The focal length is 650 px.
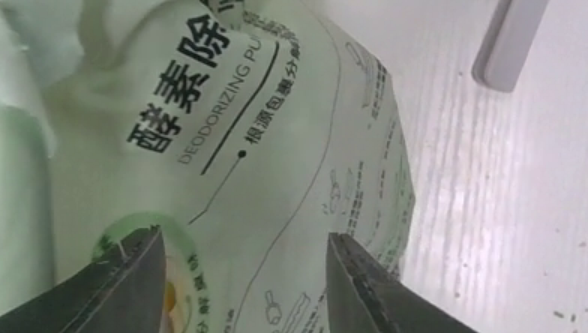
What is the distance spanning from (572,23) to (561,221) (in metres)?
0.103

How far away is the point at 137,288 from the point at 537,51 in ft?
0.926

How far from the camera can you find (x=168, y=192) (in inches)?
6.57

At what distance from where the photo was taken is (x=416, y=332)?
0.287ft

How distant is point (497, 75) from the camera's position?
33.6cm

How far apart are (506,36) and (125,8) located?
24.1 centimetres

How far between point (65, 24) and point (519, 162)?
0.899 ft

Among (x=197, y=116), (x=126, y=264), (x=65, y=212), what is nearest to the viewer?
(x=126, y=264)

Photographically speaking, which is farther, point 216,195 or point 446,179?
point 446,179

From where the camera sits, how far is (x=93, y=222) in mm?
151

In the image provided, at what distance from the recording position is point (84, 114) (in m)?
0.146

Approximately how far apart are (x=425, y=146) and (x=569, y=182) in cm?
7.8

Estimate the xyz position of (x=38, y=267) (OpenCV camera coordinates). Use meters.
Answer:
(-0.048, 0.019, 0.120)

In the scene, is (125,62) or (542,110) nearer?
(125,62)

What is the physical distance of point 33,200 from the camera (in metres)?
0.119

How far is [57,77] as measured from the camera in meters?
0.130

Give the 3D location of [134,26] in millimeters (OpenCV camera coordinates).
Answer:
(-36, -32, 145)

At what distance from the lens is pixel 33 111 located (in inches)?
4.54

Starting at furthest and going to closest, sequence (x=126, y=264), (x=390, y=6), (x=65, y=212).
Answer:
(x=390, y=6) > (x=65, y=212) > (x=126, y=264)

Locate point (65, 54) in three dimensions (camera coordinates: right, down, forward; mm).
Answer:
(-46, -22, 128)

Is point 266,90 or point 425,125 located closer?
point 266,90

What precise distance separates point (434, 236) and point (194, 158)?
0.210m

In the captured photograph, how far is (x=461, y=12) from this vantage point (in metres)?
0.337
